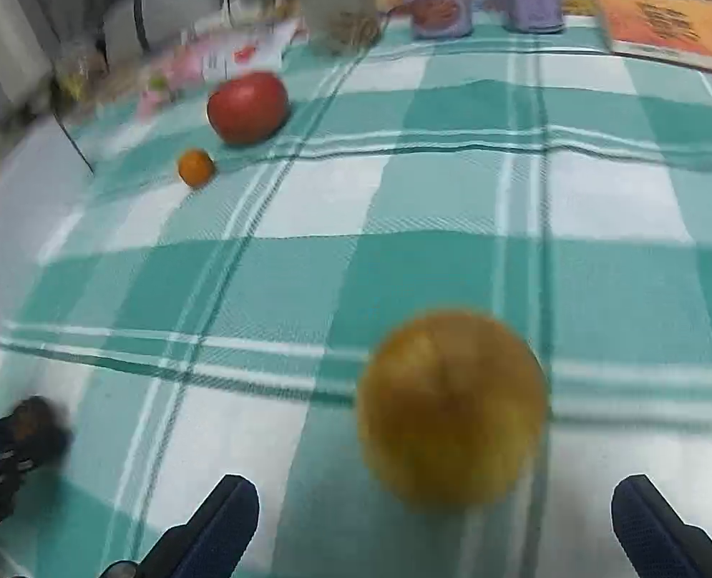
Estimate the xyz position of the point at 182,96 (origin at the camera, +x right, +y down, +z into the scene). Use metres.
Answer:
(-0.238, -0.260, 0.518)

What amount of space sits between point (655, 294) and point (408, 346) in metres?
0.127

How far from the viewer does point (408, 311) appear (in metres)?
0.204

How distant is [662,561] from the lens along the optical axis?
6.0 cm

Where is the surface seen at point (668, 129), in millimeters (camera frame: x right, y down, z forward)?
(210, -123, 238)

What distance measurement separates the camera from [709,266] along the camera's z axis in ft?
0.549

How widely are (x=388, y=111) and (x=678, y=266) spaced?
0.239 metres

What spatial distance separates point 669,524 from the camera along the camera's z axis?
0.209 ft

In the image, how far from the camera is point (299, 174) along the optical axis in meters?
0.304

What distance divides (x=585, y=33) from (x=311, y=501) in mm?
481

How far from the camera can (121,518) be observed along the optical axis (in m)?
0.182

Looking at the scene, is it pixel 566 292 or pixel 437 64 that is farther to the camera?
pixel 437 64

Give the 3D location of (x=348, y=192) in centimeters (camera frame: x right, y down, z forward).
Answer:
(-0.6, -6.1, 27.4)

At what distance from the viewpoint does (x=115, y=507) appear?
187mm

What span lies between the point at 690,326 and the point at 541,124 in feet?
0.573

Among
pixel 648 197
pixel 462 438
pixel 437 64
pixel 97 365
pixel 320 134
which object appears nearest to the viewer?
pixel 462 438

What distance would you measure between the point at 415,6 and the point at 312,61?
130 mm

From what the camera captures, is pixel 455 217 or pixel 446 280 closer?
pixel 446 280

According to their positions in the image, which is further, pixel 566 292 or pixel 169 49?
pixel 169 49

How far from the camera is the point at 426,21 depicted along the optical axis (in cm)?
39.4

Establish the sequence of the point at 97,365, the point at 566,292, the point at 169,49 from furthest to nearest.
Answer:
the point at 169,49
the point at 97,365
the point at 566,292

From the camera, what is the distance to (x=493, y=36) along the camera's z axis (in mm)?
388

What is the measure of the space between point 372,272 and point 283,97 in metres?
0.202
